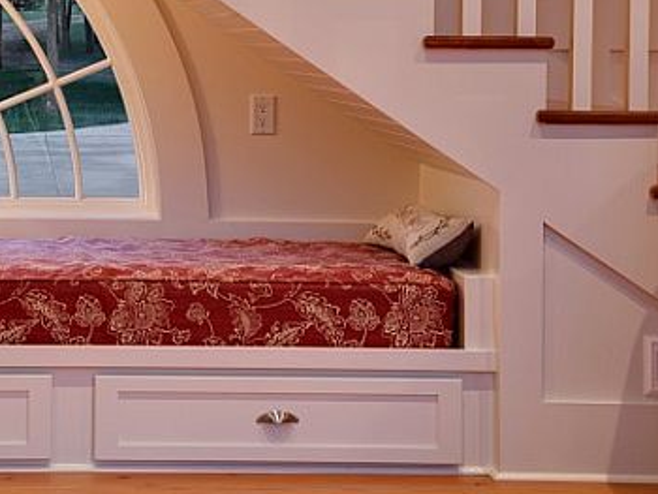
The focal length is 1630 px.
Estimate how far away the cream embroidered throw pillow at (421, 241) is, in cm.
392.2
